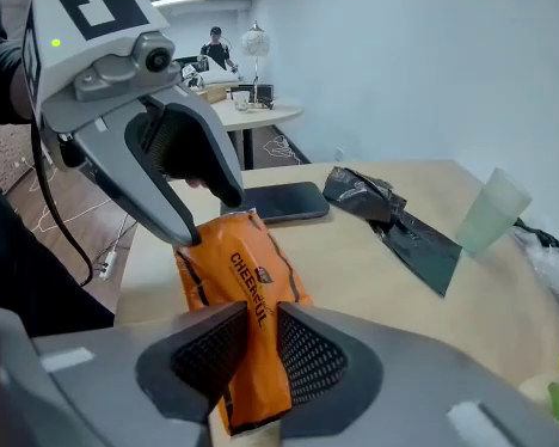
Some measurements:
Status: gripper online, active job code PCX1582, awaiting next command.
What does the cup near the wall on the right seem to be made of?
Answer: It seems to be made of translucent plastic.
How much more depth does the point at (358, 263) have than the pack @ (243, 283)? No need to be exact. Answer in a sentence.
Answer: I'd say 99 millimeters.
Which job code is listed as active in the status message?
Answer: The active job code is PCX1582.
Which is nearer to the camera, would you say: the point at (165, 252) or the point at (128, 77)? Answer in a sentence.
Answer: That's the point at (128, 77).
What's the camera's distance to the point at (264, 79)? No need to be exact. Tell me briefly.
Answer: Roughly 2461 millimeters from the viewpoint.
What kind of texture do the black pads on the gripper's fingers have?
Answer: They have a fine, mesh-like texture of small dots.
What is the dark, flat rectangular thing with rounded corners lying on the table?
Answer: A smartphone
